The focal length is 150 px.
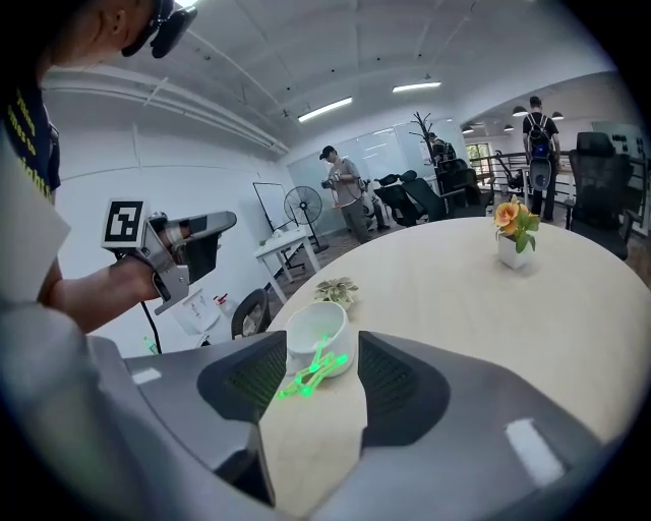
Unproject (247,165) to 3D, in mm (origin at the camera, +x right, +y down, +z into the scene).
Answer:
(-1626, -1949, 2752)

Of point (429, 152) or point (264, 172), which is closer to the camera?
point (429, 152)

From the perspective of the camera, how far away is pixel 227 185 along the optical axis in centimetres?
213.1

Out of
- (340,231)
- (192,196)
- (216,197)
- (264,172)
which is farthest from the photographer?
(340,231)

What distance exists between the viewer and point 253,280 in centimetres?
222.5

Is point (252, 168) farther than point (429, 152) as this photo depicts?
Yes

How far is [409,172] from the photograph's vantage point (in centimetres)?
162.6

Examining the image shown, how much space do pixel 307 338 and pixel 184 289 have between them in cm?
21.9

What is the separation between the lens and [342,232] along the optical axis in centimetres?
427.4

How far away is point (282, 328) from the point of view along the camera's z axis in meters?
0.368

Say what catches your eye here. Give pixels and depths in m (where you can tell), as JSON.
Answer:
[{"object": "cup", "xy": [316, 327], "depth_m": 0.274}, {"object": "star stick", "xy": [304, 379]}]

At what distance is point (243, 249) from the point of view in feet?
7.154

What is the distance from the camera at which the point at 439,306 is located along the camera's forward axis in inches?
9.88

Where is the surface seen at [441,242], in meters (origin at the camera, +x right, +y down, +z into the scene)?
(0.395, -0.051, 0.445)

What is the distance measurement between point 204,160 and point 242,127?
89.5 centimetres

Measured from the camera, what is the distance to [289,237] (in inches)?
63.31

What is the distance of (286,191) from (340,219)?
1.792m

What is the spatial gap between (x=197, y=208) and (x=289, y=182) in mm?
3239
